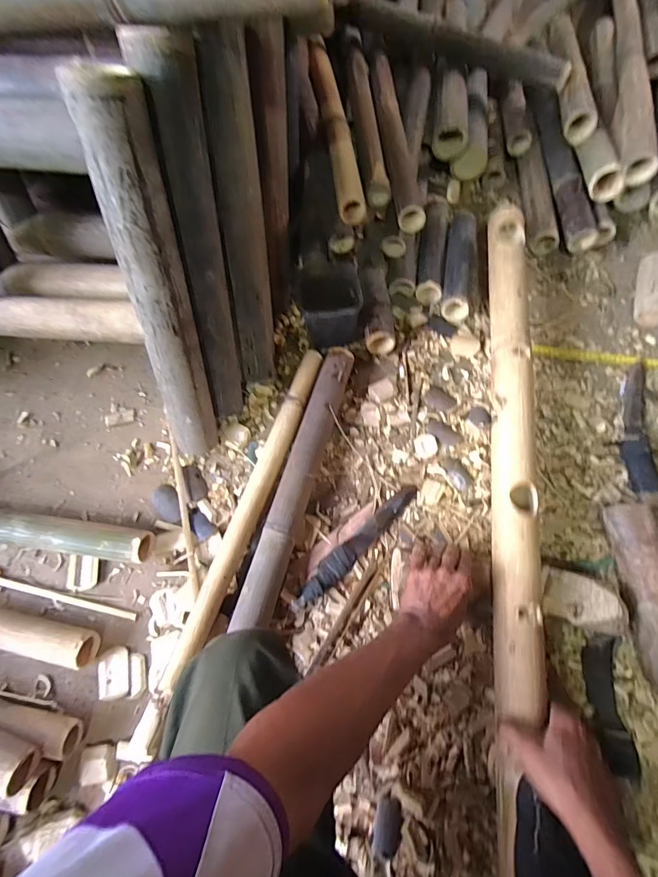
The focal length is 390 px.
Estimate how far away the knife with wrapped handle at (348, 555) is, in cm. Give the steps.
Edge pixels: (295, 606), (415, 486)
Physical span ≈ 27.8 cm
Apparent span = sqrt((415 - 295)^2 + (606 - 486)^2) = 170 px
Depth = focal length * physical span / apparent span = 390 * 27.8 / 170 = 63.8 cm
